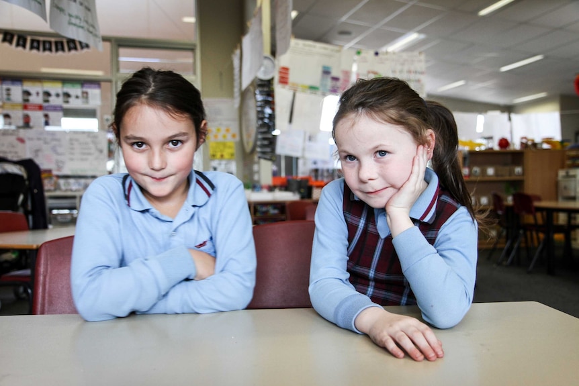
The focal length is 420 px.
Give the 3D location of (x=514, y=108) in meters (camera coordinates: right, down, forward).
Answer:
(6.97, -2.62, 13.11)

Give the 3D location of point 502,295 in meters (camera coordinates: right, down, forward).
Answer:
(1.78, 0.85, 3.54)

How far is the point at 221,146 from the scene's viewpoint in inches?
175

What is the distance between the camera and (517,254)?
200 inches

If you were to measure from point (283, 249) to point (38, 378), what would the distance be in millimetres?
691

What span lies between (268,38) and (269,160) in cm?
116

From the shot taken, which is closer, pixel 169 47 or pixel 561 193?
pixel 169 47

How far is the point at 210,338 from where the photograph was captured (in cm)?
63

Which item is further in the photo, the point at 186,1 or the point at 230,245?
the point at 186,1

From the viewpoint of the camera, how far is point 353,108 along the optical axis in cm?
87

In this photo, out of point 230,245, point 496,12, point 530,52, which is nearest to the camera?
point 230,245

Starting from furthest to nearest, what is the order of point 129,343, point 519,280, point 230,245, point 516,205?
point 516,205
point 519,280
point 230,245
point 129,343

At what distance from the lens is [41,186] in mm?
3338

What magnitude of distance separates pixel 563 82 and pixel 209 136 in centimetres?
993

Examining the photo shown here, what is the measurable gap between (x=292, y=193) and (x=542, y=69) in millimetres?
8167

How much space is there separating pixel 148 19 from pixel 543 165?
6.05m

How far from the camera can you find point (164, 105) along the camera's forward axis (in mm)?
974

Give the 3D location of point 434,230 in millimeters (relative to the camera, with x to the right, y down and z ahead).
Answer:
(299, 77, 873)

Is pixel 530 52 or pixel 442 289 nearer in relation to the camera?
pixel 442 289

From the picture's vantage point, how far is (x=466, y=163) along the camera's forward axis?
6.45m

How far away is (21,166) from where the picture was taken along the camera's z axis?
10.7ft

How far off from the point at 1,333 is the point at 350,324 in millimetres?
550

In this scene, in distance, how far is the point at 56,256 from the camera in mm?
1013
